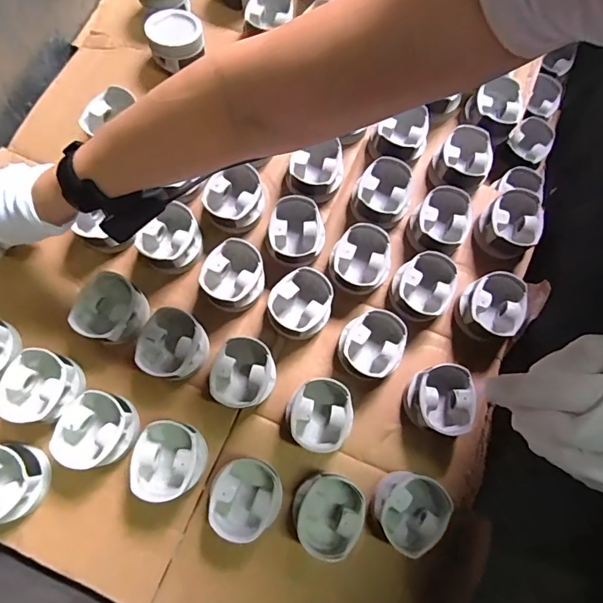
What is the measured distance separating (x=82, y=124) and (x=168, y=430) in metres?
0.391

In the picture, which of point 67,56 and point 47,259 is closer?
point 47,259

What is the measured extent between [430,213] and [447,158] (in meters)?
0.086

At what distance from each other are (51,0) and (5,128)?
190mm

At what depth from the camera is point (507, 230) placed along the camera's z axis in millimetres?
544

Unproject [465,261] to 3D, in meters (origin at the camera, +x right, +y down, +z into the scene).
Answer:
(0.212, -0.051, 0.550)

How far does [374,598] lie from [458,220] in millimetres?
436

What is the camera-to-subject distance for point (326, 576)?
462 mm

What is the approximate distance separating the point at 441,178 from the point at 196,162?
0.334 meters

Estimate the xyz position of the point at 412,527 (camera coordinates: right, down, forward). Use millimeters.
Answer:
(118, 241, 453)

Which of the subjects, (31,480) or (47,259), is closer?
(31,480)

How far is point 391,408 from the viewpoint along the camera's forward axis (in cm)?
50.2

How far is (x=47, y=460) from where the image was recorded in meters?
0.461

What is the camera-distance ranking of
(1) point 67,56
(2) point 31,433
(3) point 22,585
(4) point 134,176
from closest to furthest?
(4) point 134,176 < (3) point 22,585 < (2) point 31,433 < (1) point 67,56

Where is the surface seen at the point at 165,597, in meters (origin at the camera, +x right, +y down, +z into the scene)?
(-0.140, 0.305, 0.438)

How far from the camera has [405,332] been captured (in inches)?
19.17

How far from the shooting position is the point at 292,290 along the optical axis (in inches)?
19.56

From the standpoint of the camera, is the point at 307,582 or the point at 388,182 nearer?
the point at 307,582

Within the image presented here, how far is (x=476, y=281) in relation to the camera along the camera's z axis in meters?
0.519

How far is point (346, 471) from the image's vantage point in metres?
0.491

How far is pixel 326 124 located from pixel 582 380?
0.768ft

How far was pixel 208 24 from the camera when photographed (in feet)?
2.070

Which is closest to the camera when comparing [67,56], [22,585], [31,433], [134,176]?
[134,176]
